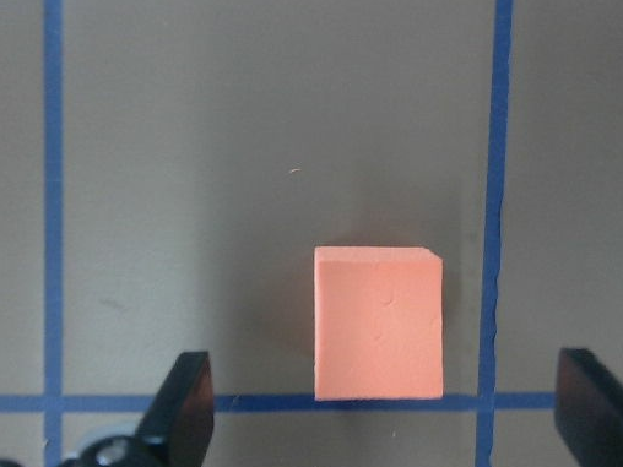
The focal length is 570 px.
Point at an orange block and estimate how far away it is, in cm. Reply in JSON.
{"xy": [378, 294], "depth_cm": 26.1}
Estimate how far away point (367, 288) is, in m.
0.260
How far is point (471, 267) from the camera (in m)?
0.322
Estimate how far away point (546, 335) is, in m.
0.326
